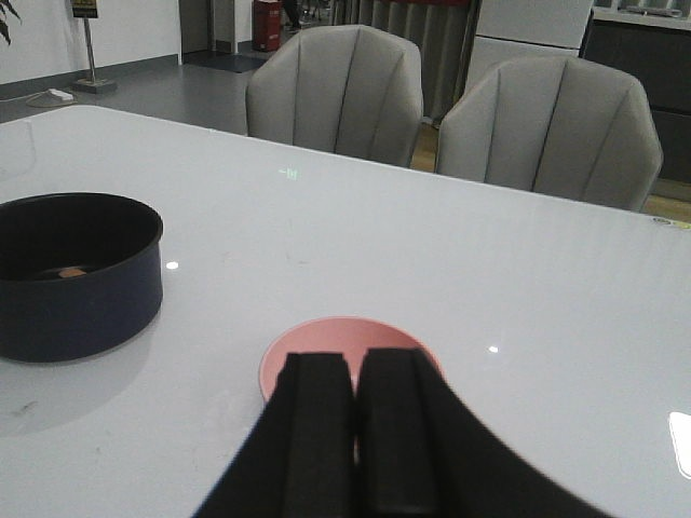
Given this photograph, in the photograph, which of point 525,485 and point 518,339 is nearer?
point 525,485

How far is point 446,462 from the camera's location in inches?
2.99

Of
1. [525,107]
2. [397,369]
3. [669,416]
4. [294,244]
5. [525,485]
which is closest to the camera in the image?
[525,485]

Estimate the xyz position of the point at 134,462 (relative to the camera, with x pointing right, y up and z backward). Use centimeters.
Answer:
(-14.4, -15.0, -37.2)

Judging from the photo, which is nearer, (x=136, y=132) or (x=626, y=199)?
(x=136, y=132)

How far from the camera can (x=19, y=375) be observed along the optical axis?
434 mm

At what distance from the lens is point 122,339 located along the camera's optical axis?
0.47 metres

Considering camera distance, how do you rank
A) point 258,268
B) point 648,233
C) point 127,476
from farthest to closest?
1. point 648,233
2. point 258,268
3. point 127,476

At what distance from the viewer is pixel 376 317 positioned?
548 mm

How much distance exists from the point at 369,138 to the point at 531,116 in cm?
39.8

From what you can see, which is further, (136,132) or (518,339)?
(136,132)

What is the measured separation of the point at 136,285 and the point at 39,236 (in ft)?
0.47

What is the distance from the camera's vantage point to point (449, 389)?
95mm

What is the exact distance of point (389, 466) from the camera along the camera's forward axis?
0.07 meters

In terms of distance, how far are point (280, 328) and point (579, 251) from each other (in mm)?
434

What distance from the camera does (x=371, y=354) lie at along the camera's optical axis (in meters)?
0.11

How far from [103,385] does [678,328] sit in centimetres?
57.5

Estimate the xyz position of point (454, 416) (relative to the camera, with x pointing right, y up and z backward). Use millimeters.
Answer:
(18, -28, -87)

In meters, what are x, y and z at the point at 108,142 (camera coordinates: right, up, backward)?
(-0.410, 0.182, -0.938)

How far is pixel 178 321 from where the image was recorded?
0.51 m

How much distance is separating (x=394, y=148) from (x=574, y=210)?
565 millimetres

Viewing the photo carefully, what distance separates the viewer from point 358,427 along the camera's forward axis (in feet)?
0.29

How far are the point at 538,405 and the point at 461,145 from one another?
0.88 m
